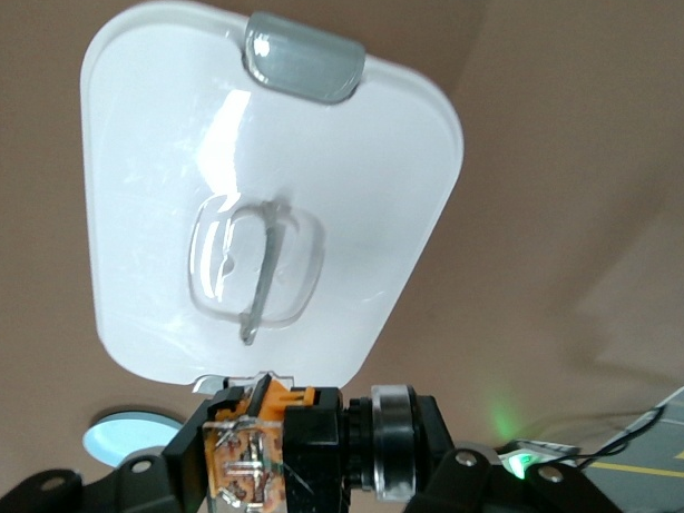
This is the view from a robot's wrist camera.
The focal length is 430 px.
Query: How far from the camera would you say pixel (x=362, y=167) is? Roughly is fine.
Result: Pixel (x=362, y=167) sits about 28 cm away.
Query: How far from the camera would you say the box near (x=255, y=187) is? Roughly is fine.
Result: The box near (x=255, y=187) sits about 28 cm away.
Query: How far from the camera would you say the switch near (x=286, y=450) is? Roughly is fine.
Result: The switch near (x=286, y=450) sits about 12 cm away.
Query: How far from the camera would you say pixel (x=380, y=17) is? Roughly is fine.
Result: Pixel (x=380, y=17) sits about 36 cm away.
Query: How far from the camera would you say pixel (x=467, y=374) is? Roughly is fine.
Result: Pixel (x=467, y=374) sits about 69 cm away.
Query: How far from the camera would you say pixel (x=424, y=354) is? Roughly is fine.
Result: Pixel (x=424, y=354) sits about 65 cm away.
